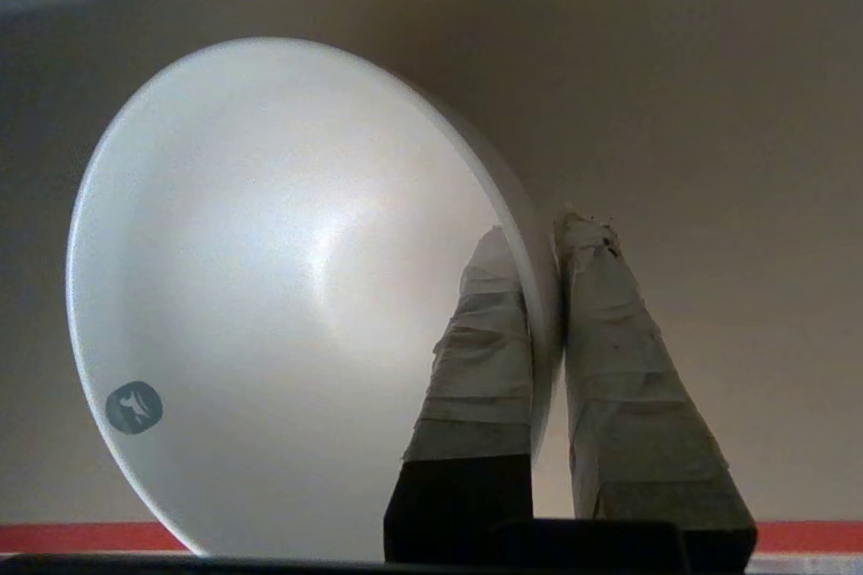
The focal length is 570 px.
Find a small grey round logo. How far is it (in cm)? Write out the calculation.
Pixel: (134, 407)
Opposite edges: (120, 387), (148, 429)
Span in pixels = √((148 - 120)² + (429 - 387)²) = 50 px
Actual span ≈ 1.3 cm
Distance = focal length · actual span / span in pixels = 570 · 1.3 / 50 = 14.8 cm
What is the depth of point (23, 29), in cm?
31.2
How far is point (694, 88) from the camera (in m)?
0.243
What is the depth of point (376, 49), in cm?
28.0
